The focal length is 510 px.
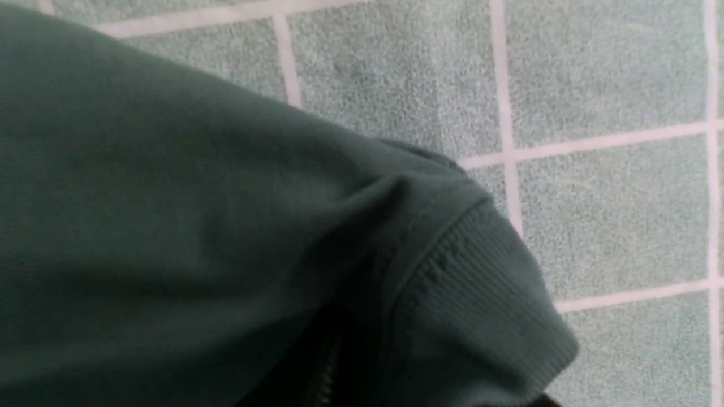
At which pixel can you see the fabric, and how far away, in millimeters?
(169, 198), 106 millimeters

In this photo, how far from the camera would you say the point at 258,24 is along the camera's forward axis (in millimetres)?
113

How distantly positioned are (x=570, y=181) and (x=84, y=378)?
11.9 cm

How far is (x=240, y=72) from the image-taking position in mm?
114

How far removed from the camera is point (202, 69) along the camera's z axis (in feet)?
0.374

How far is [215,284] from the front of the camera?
10.9cm

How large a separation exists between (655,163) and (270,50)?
94 mm

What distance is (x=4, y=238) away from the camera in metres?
0.103

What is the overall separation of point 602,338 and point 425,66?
8.1cm

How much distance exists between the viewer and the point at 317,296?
10.9 cm

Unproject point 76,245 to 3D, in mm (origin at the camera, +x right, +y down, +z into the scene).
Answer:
(-60, 7, 105)

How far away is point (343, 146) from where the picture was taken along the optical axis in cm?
10.7

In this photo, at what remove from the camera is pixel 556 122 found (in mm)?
120

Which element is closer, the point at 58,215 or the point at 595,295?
the point at 58,215

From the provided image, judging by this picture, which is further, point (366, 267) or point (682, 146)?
point (682, 146)

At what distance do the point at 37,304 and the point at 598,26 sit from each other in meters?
0.136

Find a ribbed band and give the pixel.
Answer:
[481,294]

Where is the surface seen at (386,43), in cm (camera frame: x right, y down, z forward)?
(0.3, -3.8, 11.5)
